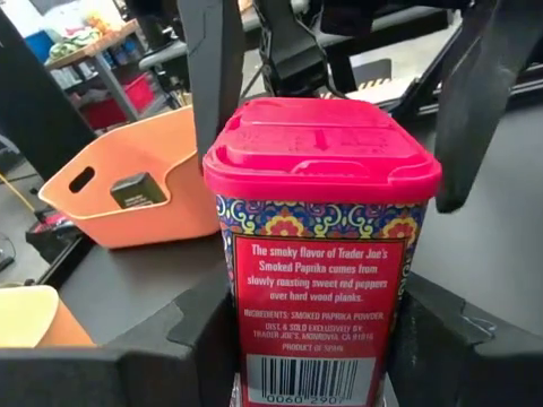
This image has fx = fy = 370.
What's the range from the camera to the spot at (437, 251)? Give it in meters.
0.331
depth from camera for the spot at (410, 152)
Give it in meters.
0.073
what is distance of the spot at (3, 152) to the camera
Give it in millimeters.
3188
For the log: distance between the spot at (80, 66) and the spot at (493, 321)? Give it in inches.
152.3
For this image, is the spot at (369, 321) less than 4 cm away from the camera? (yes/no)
no
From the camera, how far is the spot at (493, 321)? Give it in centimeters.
6.6
